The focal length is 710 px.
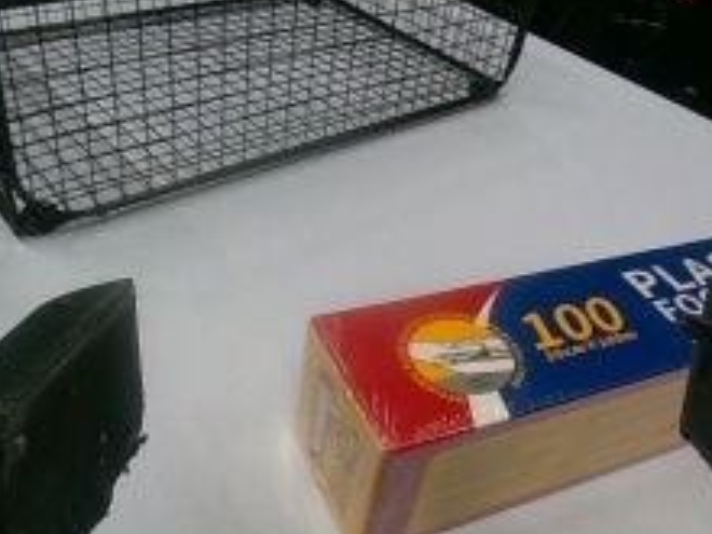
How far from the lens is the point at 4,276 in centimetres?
27.5

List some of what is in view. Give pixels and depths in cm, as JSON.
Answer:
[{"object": "box", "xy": [632, 341], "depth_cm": 21.7}]

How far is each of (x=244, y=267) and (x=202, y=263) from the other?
0.018 meters

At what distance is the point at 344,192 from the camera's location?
357 mm

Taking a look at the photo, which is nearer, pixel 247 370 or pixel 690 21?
pixel 247 370

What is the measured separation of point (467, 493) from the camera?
0.663 feet

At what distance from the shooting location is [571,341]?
213mm

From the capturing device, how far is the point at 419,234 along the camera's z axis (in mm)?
338

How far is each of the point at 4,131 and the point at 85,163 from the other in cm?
8.0

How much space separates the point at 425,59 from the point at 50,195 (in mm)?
285

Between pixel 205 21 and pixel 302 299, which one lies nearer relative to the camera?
pixel 302 299

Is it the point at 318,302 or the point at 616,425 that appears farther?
the point at 318,302

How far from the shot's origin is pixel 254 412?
241 millimetres

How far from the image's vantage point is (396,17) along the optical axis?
0.552m

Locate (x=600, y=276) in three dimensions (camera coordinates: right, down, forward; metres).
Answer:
(0.083, 0.003, 0.240)

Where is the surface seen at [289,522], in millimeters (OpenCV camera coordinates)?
(-20, 77, 210)

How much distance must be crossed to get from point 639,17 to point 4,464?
2.081 meters

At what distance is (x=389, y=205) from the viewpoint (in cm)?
35.4
